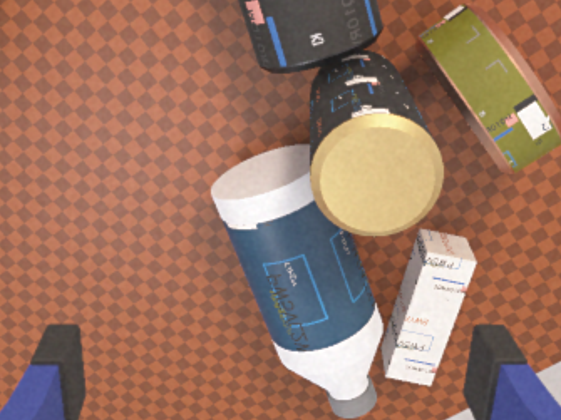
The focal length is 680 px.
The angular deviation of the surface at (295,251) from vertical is 81 deg.
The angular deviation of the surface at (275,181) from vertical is 1 deg.
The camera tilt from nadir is 25 deg.
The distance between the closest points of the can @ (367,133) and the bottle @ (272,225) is 4 mm.
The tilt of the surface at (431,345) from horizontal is 0 deg.
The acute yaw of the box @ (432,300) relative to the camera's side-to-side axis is 78 deg.
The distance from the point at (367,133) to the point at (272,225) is 107 mm.
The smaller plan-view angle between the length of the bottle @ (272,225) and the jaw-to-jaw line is 69 deg.
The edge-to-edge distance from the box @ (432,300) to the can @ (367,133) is 68 mm.
